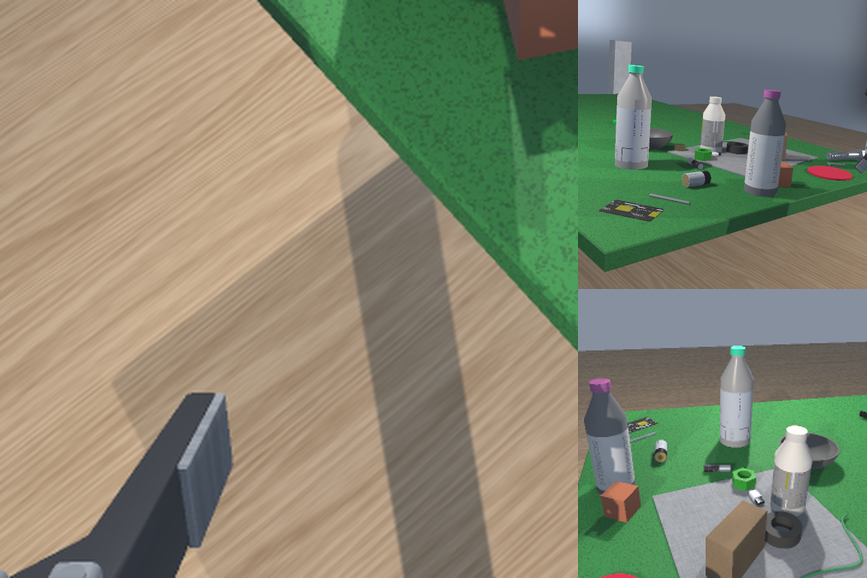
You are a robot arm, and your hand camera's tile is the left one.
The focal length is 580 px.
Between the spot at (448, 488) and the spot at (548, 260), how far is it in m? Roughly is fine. I get 0.67 metres.
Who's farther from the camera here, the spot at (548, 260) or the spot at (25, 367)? The spot at (25, 367), it's more distant.
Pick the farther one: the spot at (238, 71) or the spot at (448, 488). That's the spot at (238, 71).
